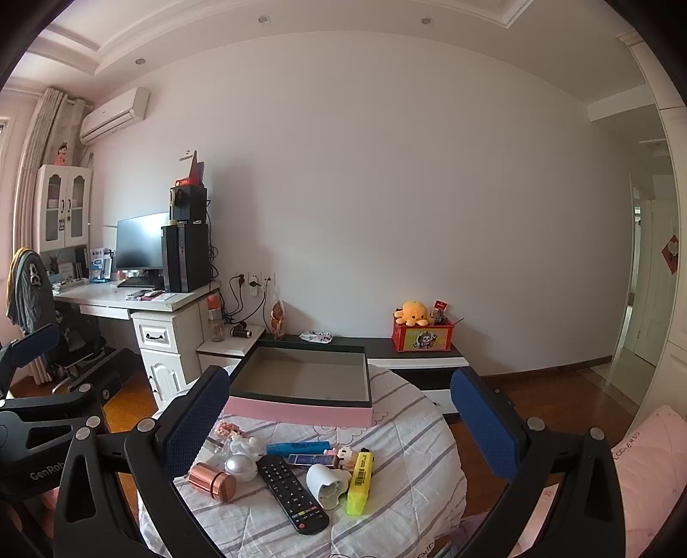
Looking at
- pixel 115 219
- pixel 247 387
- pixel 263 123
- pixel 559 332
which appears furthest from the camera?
pixel 559 332

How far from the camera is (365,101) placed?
4.427ft

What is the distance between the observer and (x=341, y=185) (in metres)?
1.47

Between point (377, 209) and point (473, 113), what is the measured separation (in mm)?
1033

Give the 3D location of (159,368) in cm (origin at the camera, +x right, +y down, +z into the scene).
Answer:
(-96.2, 40.2, 114.5)

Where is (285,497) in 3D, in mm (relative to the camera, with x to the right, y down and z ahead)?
(-69, 269, 269)

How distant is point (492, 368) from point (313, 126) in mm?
2104

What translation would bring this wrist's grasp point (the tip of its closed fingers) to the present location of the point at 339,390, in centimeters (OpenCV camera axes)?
(0.2, 17.4, 42.5)

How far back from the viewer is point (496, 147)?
4.531 ft

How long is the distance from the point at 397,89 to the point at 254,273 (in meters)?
1.54

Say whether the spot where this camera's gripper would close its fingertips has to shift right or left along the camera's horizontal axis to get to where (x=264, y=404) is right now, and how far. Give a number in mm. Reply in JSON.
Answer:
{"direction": "left", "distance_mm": 134}

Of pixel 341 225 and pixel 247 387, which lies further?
pixel 341 225

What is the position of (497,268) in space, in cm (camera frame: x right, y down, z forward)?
(106.9, -17.2, 155.3)

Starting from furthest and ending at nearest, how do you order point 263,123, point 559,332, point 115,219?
1. point 559,332
2. point 115,219
3. point 263,123

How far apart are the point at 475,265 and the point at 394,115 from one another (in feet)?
3.60

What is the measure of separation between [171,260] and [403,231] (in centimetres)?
133.2

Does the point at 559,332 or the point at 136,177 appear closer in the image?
the point at 136,177

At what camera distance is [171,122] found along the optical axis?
4.480ft

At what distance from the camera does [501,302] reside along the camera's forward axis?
1.60 meters

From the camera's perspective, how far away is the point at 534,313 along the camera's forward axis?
161.4 cm

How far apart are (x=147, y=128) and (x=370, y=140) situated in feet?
5.70

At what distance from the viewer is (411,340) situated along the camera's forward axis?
1432 millimetres

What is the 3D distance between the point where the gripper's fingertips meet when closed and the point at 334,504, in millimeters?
283

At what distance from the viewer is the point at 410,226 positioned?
151.4 centimetres

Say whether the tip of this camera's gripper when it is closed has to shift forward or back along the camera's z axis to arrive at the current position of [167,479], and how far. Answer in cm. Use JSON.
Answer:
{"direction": "back", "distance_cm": 8.7}

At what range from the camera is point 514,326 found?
1.64 metres

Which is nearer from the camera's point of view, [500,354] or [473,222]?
[473,222]
